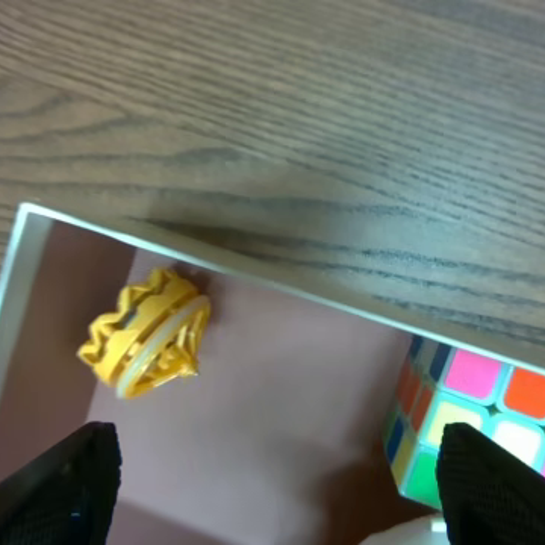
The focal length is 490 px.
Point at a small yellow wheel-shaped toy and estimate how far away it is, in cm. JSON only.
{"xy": [141, 347], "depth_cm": 17.5}
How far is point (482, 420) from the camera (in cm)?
15.6
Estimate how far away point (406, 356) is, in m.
0.214
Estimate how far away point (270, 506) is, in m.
0.222
